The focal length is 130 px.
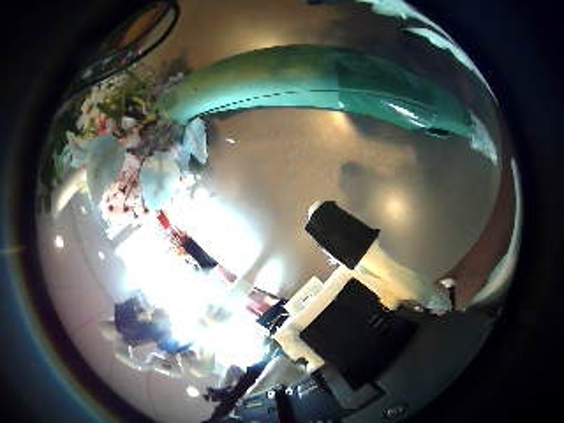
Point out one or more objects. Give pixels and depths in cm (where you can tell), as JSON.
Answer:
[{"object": "bouquet", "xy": [127, 138]}, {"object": "worktop", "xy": [335, 194], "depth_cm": 10.5}]

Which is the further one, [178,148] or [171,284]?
[171,284]

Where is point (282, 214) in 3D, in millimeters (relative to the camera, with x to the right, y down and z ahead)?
(6, 7, 150)

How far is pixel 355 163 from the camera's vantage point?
83mm

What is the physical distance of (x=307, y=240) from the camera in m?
0.155

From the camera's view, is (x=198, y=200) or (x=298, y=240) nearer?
(x=298, y=240)

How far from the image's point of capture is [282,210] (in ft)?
0.483

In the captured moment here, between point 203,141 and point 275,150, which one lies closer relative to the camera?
point 275,150

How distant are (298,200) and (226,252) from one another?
320 mm

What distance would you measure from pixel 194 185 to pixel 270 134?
199 mm

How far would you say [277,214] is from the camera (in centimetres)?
15.5

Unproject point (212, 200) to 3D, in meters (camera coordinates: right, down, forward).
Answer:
(-0.115, -0.014, 0.220)

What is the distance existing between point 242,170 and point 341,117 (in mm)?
110

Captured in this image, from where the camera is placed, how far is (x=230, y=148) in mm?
134

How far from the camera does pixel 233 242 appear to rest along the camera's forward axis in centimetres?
28.2

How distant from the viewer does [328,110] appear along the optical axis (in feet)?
0.234

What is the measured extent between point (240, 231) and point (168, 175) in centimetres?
14.8

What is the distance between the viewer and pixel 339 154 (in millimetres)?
86
